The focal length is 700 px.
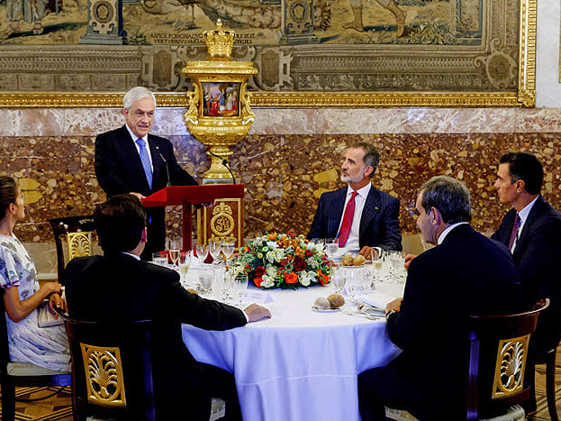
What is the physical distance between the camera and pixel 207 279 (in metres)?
3.10

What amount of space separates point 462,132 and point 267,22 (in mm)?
2383

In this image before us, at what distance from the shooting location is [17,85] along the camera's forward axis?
698cm

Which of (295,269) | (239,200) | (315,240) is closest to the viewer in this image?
(295,269)

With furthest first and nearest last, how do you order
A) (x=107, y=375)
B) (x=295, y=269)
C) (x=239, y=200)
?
(x=239, y=200), (x=295, y=269), (x=107, y=375)

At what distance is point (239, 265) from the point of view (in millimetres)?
3415

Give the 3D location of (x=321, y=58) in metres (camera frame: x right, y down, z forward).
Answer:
(0.42, -1.58, 7.28)

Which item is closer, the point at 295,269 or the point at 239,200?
the point at 295,269

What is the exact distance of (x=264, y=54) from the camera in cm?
723

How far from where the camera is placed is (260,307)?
2858 millimetres

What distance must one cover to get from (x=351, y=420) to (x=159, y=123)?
498 cm

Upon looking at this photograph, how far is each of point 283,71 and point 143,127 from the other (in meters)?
2.75

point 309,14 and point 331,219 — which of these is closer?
point 331,219

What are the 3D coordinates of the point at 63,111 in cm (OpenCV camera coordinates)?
(-220, -100, 706)

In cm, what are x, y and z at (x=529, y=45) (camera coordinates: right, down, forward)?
(264, -175, 751)

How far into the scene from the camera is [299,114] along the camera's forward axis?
7.36 m

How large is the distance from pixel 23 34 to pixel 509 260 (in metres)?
5.78

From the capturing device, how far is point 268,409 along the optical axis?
274 centimetres

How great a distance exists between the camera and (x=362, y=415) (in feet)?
9.46

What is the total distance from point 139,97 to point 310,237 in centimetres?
150

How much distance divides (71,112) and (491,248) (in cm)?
537

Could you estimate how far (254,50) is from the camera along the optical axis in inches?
284

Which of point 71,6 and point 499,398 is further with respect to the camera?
point 71,6
